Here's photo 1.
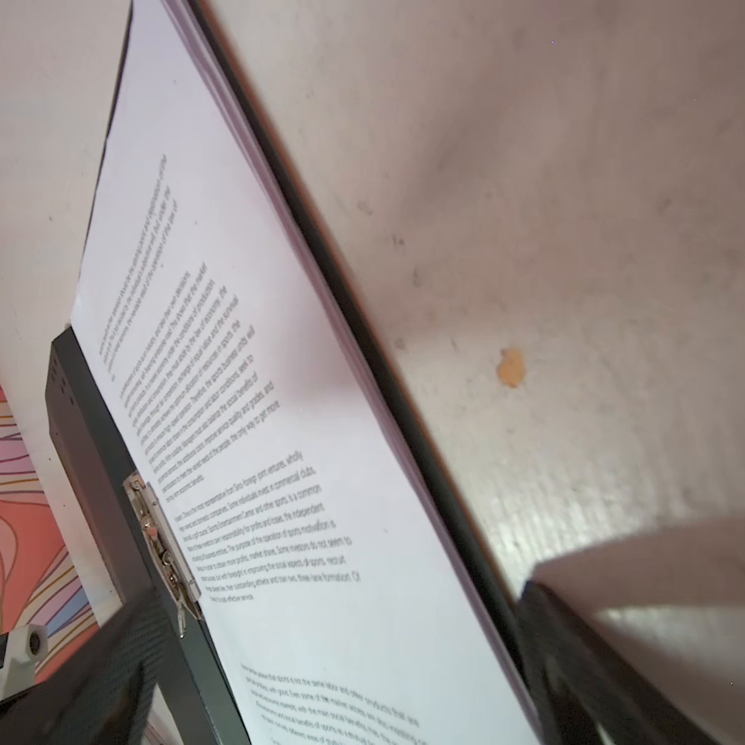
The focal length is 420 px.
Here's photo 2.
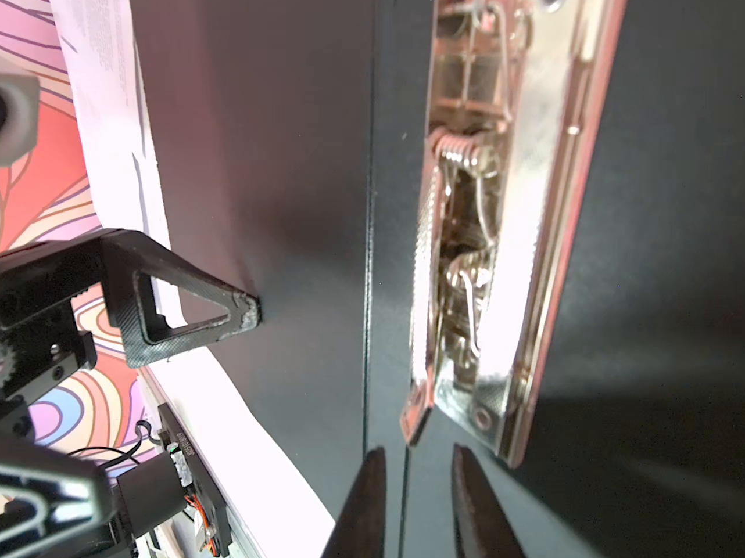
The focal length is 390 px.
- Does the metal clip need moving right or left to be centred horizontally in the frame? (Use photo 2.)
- Left.
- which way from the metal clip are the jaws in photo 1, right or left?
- Right.
